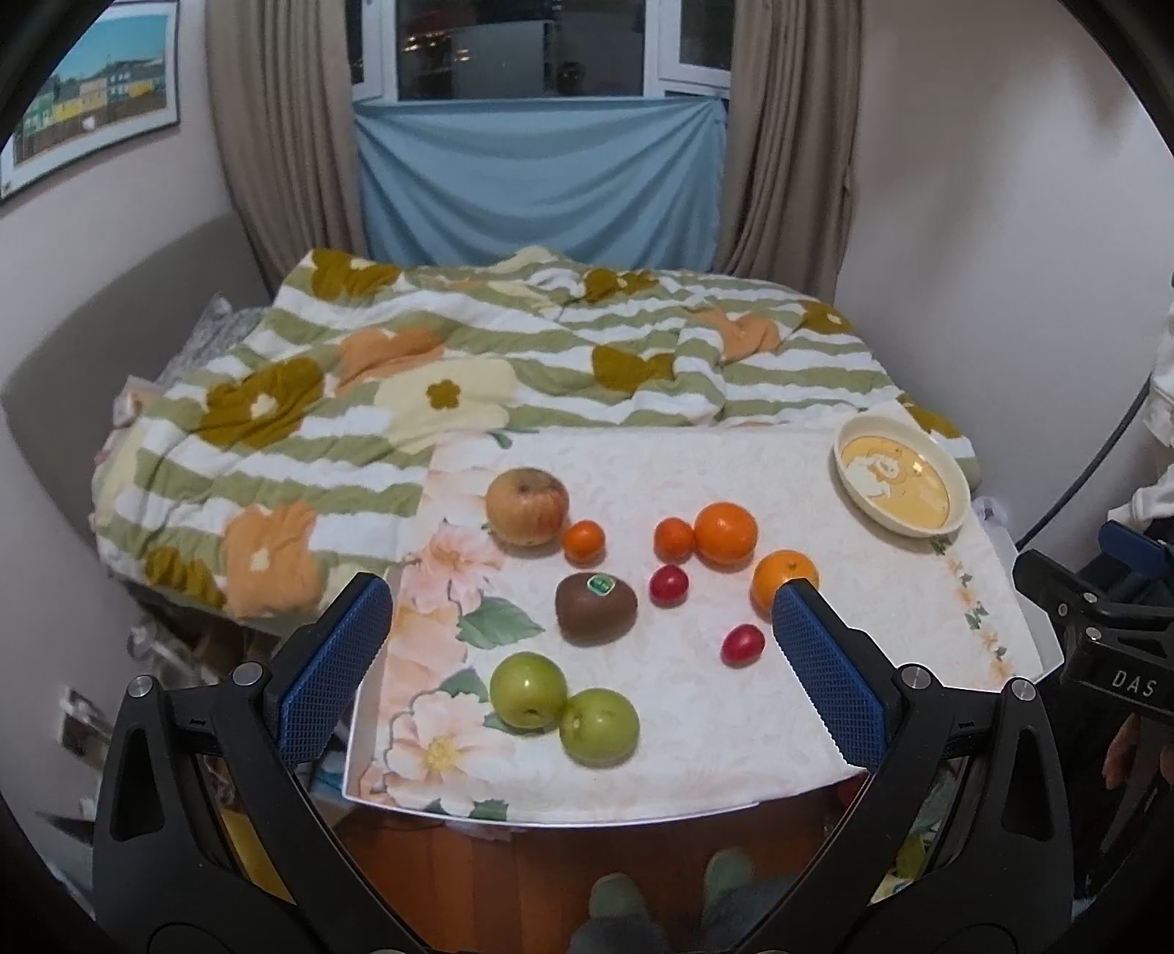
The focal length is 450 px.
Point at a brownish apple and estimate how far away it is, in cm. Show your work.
Position in the image: (527, 505)
Edges: (485, 507), (568, 509)
Size in pixels = √((568 - 485)² + (509 - 507)²) = 83 px
Real size ≈ 7.0 cm
Depth = focal length × real size / size in pixels = 450 × 7.0 / 83 = 38.0 cm
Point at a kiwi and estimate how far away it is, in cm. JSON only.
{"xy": [596, 608], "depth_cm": 31.7}
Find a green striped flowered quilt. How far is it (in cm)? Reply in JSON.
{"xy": [469, 367], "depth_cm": 86.7}
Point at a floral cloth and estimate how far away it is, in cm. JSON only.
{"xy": [733, 748], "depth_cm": 26.2}
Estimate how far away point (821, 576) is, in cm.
37.1
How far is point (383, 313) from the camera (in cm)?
94.2
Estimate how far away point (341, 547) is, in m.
0.605
